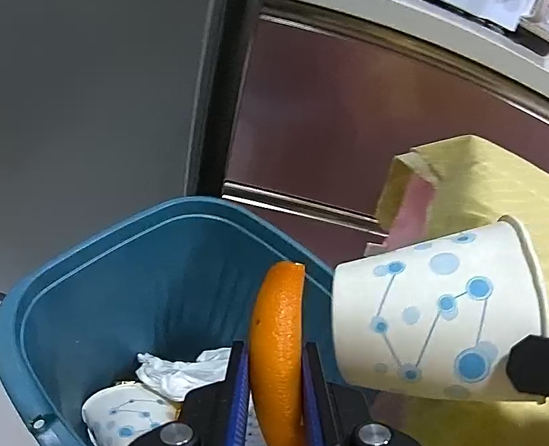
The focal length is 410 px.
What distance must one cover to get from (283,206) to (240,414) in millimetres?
631

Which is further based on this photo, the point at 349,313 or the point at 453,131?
the point at 453,131

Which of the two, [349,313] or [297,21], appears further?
[297,21]

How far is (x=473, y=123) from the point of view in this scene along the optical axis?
1.897 ft

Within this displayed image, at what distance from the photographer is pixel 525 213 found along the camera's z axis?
0.30m

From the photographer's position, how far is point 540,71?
1.641ft

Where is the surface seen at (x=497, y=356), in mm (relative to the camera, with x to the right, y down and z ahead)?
(73, 42, 115)

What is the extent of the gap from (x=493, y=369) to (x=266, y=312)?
0.08 m

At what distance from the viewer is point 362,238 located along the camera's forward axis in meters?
0.74

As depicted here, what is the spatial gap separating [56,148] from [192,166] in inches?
8.56

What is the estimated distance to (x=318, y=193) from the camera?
0.70 metres

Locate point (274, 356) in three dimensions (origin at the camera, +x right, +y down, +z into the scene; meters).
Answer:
(0.000, 0.036, 0.109)

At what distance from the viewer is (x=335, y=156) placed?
65.1 centimetres

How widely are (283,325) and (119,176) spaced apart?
543 mm

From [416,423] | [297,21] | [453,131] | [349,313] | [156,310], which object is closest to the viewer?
[349,313]

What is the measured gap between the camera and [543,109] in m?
0.54

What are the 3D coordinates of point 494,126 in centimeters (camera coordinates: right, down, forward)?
(34.6, -15.8, 57.4)

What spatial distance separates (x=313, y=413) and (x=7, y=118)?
0.65 meters

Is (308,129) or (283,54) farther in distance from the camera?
(308,129)

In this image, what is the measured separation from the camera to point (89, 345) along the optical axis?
278 millimetres

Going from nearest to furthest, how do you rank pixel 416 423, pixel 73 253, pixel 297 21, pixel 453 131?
1. pixel 416 423
2. pixel 73 253
3. pixel 297 21
4. pixel 453 131

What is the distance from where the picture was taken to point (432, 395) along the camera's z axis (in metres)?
0.13
